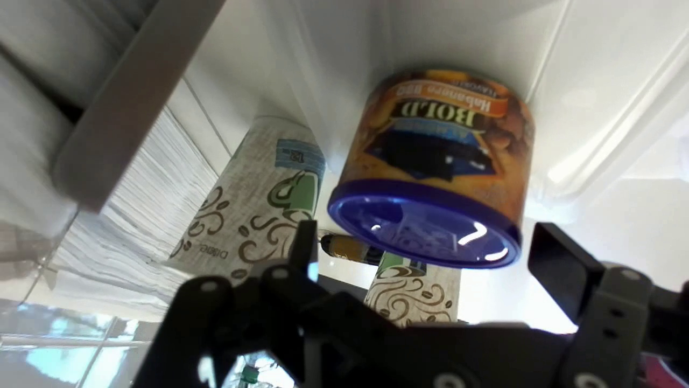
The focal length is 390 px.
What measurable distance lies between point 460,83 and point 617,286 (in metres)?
0.093

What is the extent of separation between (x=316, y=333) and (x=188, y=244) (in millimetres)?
161

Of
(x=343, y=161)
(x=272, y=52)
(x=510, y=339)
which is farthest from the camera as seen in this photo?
(x=343, y=161)

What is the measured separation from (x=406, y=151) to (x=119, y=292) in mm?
222

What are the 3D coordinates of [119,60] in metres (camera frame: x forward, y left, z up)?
(0.130, 0.075, 0.045)

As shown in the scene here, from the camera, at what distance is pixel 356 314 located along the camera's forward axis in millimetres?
91

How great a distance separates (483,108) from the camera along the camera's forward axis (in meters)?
0.158

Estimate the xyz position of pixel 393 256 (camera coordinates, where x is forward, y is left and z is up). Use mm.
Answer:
(319, -37, -49)

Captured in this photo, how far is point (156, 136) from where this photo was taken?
26.9 cm

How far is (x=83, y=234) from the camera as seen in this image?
0.216 metres

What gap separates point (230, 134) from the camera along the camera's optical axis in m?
0.311

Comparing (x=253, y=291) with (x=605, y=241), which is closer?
(x=253, y=291)

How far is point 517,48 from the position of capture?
160 millimetres

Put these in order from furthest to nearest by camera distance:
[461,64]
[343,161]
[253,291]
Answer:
1. [343,161]
2. [461,64]
3. [253,291]

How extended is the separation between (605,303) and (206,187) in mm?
341

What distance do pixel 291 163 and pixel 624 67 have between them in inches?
6.95

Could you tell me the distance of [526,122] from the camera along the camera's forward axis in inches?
6.72

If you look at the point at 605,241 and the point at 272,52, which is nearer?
the point at 272,52

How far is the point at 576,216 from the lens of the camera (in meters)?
0.259

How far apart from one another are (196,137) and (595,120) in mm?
266

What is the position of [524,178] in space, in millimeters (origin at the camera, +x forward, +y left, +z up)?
(162, -72, 7)

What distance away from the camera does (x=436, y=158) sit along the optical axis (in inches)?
5.86
